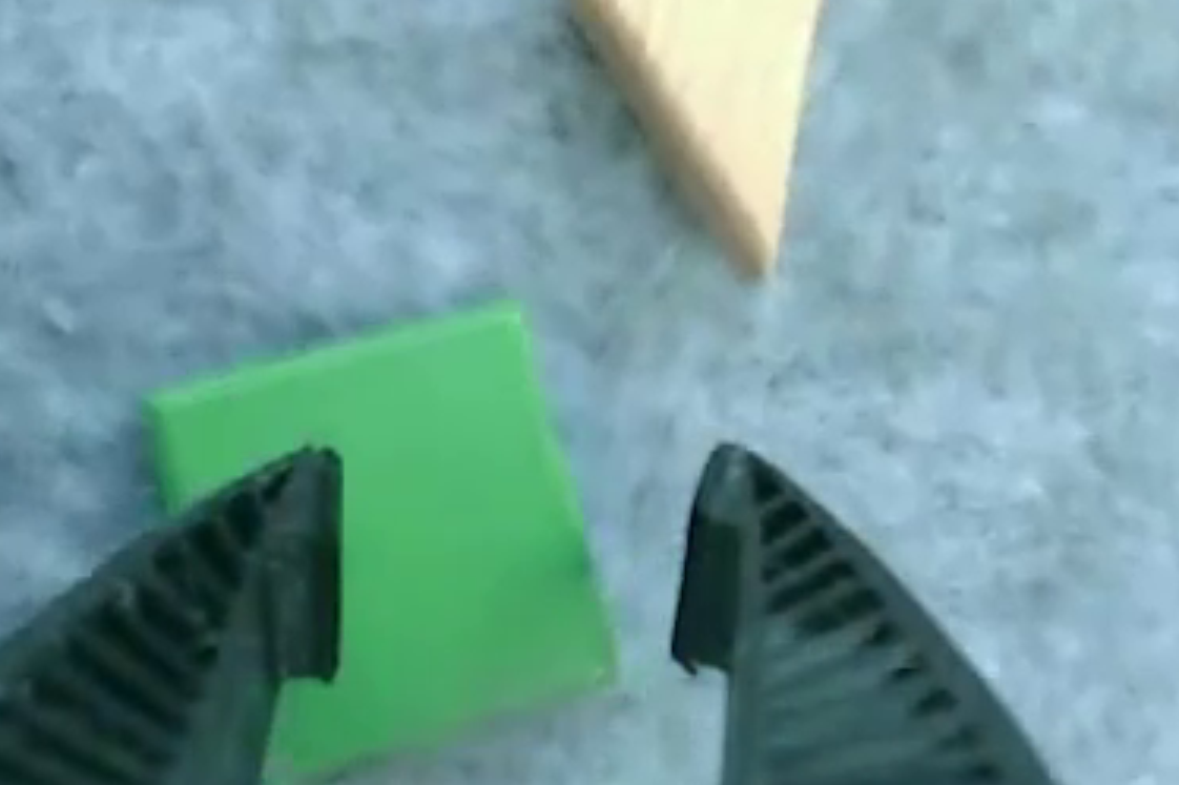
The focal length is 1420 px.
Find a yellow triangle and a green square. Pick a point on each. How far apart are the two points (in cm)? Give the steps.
Yellow triangle: at (698, 4), depth ≈ 13.4 cm
Green square: at (474, 603), depth ≈ 12.6 cm
Offset across the image ≈ 5.8 cm
Depth offset = 13.4 − 12.6 = 0.8 cm
Total distance = √(offset across the image² + depth offset²) = √(5.8² + 0.8²) = 5.9 cm
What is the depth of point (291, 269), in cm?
13.5
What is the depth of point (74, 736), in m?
0.090
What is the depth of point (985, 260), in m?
0.146
